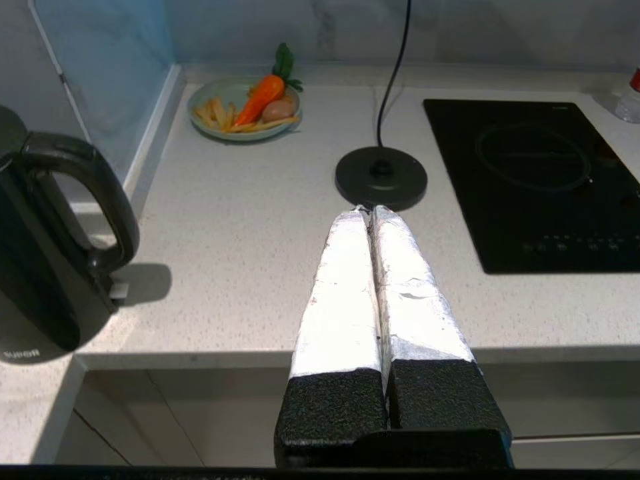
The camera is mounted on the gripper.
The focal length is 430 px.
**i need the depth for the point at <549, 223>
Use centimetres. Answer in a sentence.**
The point at <549, 223> sits 62.5 cm from the camera.

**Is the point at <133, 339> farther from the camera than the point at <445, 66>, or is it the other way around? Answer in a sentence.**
When the point at <133, 339> and the point at <445, 66> are compared by camera distance, the farther is the point at <445, 66>.

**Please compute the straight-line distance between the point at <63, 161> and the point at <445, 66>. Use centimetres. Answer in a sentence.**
Taking depth into account, the point at <63, 161> and the point at <445, 66> are 76.5 cm apart.

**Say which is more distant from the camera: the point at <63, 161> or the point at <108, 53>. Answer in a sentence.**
Between the point at <63, 161> and the point at <108, 53>, the more distant from the lens is the point at <108, 53>.

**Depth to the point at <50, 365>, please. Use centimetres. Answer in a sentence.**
From where the picture was taken, the point at <50, 365> is about 45.9 cm away.

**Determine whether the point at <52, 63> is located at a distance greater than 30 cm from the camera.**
Yes

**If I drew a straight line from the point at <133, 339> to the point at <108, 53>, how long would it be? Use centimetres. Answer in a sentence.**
In the real scene, the point at <133, 339> and the point at <108, 53> are separated by 35.4 cm, point to point.

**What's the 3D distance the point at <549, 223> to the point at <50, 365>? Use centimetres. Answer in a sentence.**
From the point at <549, 223> to the point at <50, 365> it is 66.2 cm.

